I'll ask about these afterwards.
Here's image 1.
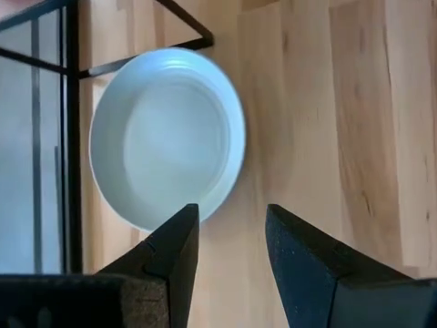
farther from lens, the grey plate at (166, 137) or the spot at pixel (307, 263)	grey plate at (166, 137)
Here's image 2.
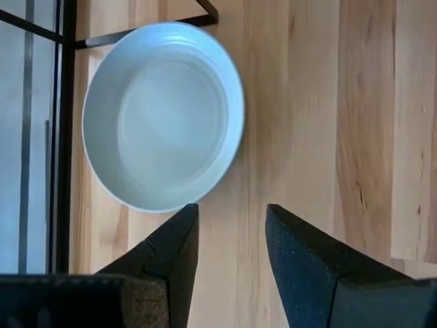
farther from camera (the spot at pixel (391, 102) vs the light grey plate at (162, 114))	light grey plate at (162, 114)
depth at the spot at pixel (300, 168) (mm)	274
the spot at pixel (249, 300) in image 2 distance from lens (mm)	288
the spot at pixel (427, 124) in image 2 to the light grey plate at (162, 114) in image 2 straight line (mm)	246
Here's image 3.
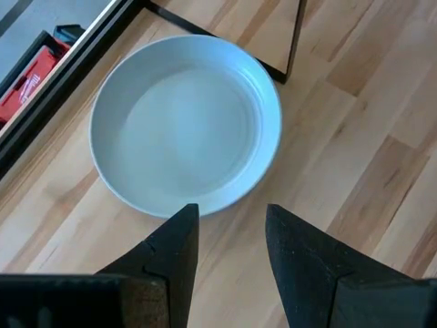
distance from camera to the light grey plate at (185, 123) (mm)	320
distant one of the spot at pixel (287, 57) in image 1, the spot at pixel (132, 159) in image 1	spot at pixel (132, 159) in image 1
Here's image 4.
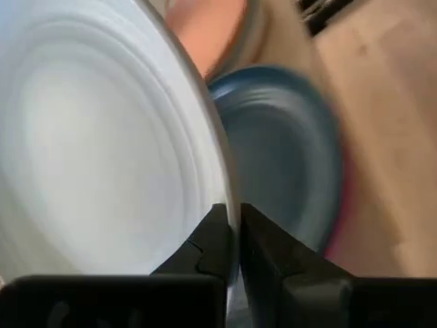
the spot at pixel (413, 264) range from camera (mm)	266
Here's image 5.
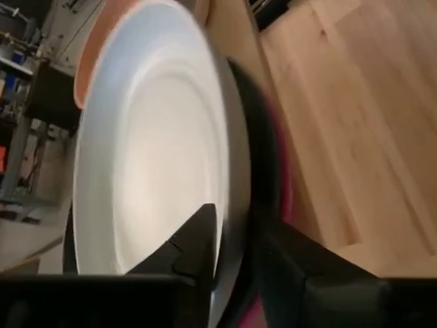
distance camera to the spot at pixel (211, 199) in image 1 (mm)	293
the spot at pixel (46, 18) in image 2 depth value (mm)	377
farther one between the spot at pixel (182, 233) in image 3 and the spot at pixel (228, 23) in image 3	spot at pixel (228, 23) in image 3
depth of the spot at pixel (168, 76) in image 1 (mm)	330
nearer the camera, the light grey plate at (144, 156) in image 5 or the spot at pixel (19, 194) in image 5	light grey plate at (144, 156) in image 5
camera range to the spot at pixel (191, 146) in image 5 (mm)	159
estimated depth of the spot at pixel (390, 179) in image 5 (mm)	258
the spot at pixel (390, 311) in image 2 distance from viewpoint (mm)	46
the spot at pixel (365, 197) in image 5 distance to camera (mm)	267
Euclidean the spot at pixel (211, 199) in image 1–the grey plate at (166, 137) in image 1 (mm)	93
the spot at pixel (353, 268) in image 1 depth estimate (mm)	62
